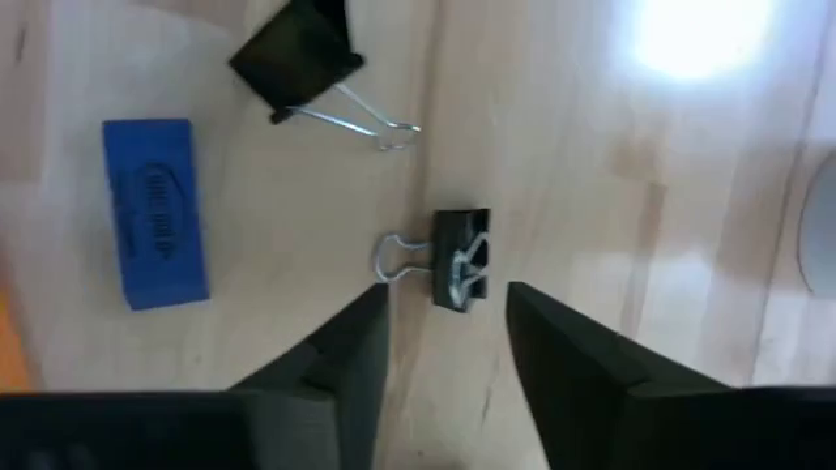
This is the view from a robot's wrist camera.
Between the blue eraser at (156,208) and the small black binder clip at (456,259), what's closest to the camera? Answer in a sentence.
Depth-wise, of the blue eraser at (156,208) and the small black binder clip at (456,259), the nearer is the blue eraser.

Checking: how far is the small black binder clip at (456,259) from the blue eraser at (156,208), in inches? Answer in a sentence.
Measured point to point, the small black binder clip at (456,259) and the blue eraser at (156,208) are 3.5 inches apart.

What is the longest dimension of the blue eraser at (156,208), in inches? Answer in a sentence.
Tip to tip, the blue eraser at (156,208) measures about 2.0 inches.

